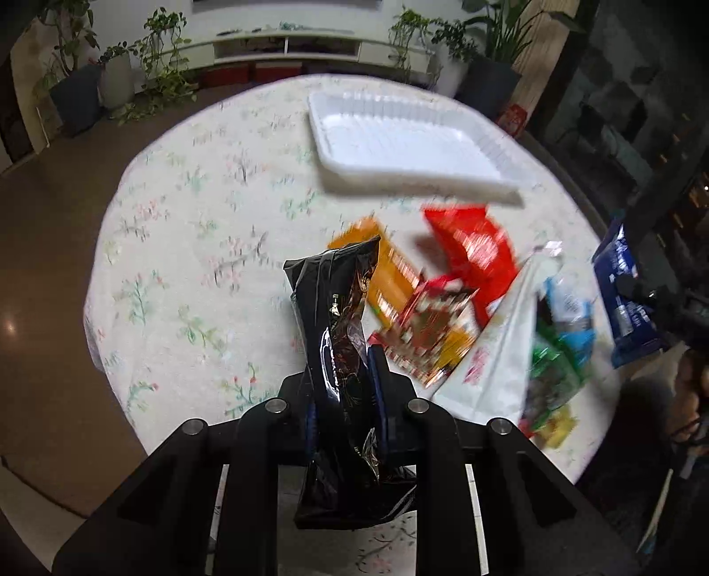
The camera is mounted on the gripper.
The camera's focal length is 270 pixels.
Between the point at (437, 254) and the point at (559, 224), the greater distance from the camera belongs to the point at (559, 224).
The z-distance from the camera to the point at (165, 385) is 0.127 m.
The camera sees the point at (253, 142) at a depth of 0.262 m.
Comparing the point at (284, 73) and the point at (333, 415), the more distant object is the point at (284, 73).
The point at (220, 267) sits 0.175 m from the camera.
